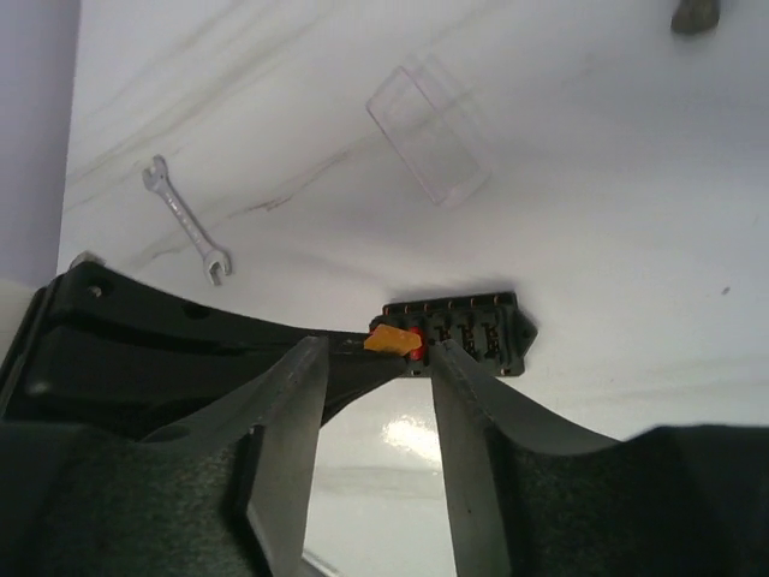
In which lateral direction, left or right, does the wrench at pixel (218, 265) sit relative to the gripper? left
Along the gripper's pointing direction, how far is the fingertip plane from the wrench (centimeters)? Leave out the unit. 22.2
